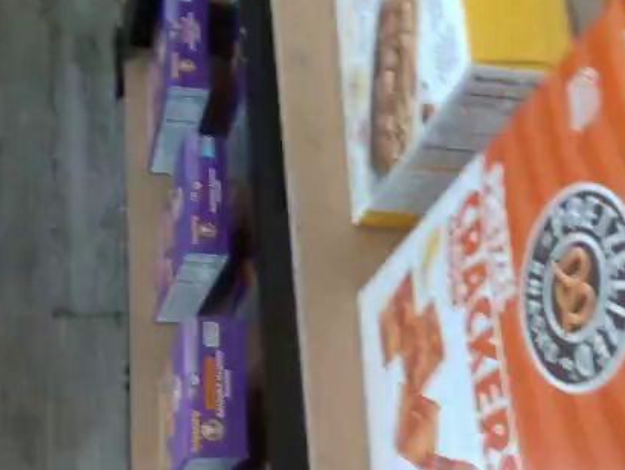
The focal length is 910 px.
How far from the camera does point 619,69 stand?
9.34 inches

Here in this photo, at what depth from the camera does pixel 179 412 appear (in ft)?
2.839

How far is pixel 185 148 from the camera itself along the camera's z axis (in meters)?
0.959

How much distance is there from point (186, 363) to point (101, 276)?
13.32 inches

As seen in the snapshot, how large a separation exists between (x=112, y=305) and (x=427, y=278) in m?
0.861

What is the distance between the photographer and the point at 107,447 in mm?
1068

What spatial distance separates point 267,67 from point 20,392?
27.39 inches

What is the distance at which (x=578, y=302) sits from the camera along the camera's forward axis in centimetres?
24.0

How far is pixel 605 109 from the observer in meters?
0.239

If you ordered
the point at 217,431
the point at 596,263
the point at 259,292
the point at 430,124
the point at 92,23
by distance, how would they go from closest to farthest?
the point at 596,263, the point at 430,124, the point at 259,292, the point at 217,431, the point at 92,23

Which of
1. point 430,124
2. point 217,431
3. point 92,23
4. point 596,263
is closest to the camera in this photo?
point 596,263

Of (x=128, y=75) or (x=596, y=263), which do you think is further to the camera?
(x=128, y=75)

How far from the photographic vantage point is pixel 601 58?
0.245 metres

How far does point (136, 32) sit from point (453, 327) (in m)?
0.963

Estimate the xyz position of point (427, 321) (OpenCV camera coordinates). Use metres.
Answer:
(0.042, 0.032, 0.334)

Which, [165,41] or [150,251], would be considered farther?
[150,251]

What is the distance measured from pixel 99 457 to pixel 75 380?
3.75 inches

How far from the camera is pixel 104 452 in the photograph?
3.493ft

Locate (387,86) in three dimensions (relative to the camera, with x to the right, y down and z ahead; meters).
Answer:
(0.033, -0.064, 0.401)

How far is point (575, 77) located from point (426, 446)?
0.470 ft

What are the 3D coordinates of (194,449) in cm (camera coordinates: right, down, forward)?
(-10.7, 19.3, 82.9)

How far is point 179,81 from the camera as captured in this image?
0.988 metres

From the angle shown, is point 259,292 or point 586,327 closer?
point 586,327
